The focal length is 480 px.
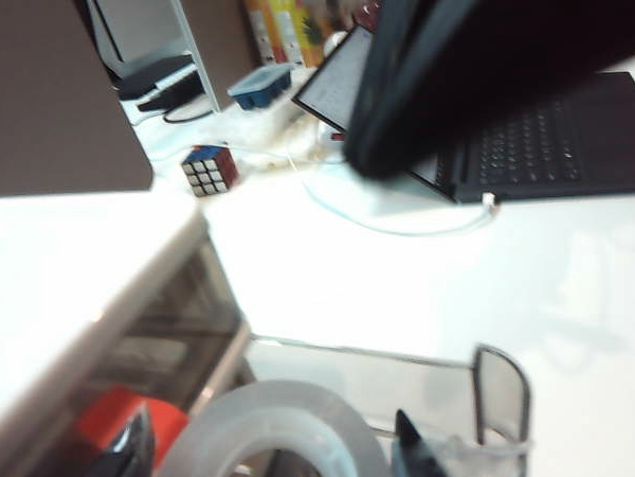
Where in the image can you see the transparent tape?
(278, 408)

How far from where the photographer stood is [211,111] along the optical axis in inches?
45.48

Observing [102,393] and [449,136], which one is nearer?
[449,136]

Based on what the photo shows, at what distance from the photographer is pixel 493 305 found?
0.421 m

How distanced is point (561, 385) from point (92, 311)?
33.1 cm

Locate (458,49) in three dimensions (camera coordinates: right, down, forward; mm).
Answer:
(28, -37, 94)

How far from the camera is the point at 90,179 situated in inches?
25.24

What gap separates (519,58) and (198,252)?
10.7 centimetres

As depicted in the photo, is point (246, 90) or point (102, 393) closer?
point (102, 393)

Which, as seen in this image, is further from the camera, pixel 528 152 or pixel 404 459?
pixel 528 152

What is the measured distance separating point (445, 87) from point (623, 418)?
31.4 centimetres

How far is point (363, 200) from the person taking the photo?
628 mm

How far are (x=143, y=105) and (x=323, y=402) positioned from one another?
1339 millimetres

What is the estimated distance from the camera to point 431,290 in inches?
18.01

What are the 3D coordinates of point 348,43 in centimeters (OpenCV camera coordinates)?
(4.5, -27.9, 69.3)

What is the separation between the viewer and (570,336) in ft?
1.230

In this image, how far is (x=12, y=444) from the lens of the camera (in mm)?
102

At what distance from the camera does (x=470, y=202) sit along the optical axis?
1.830 ft
